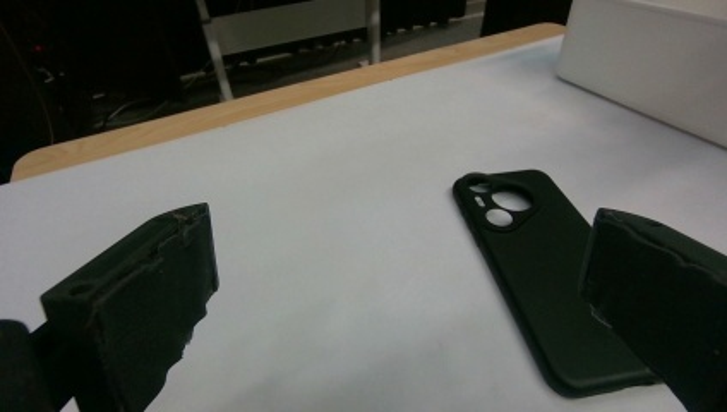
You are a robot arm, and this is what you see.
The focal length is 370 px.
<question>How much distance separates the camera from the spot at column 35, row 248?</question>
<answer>25.2 centimeters.</answer>
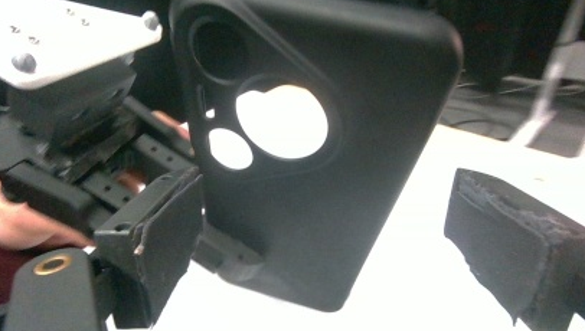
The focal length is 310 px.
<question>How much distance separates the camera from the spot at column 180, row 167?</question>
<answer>17.3 centimeters.</answer>
